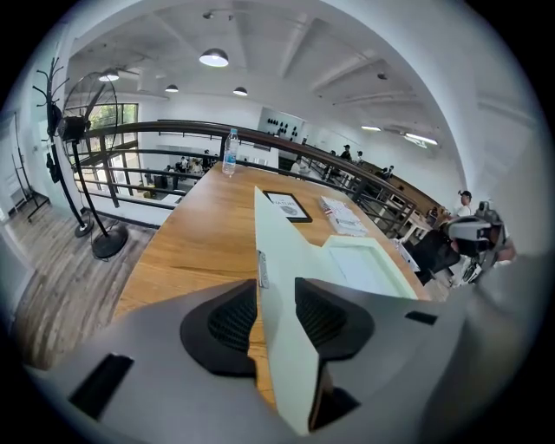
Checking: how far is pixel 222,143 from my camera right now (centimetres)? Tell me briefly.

From where the picture was taken, pixel 222,143 is about 82.5 cm away.

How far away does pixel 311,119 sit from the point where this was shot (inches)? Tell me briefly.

The camera sees pixel 311,119 at a depth of 202.5 in.

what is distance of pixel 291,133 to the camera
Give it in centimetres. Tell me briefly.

Looking through the camera, pixel 291,133 is about 576.8 cm away.

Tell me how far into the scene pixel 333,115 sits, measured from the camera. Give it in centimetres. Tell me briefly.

Relative to the camera, pixel 333,115 sits at a depth of 491.5 cm.

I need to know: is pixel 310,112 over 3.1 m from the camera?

Yes.

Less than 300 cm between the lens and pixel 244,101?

No.

